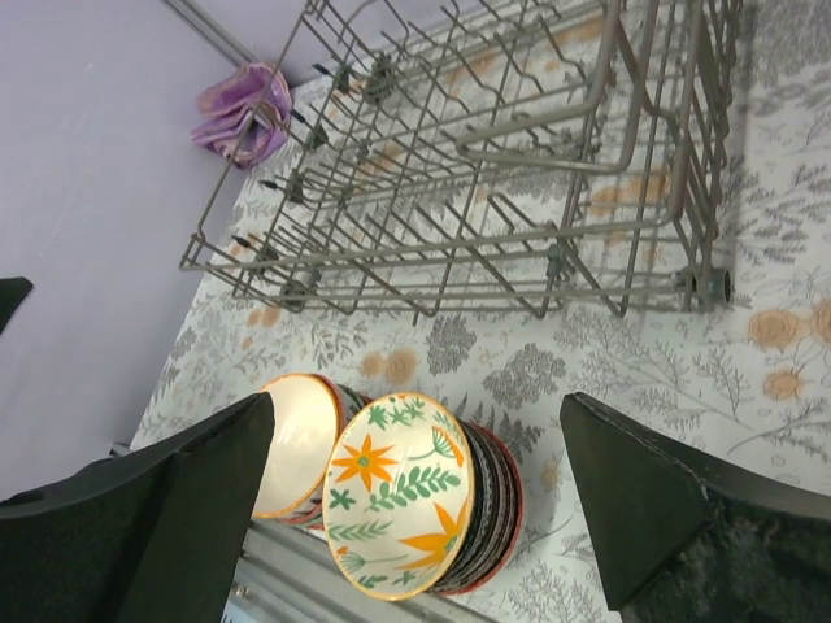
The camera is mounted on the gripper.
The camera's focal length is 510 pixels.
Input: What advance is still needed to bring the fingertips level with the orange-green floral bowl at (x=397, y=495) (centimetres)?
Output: about 5.6 centimetres
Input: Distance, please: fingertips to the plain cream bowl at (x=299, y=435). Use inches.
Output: about 1.8 inches
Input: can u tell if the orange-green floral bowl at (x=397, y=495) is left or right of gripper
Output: left
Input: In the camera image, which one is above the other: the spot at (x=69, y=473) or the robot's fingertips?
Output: the robot's fingertips
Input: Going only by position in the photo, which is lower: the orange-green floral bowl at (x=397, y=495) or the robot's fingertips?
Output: the orange-green floral bowl at (x=397, y=495)
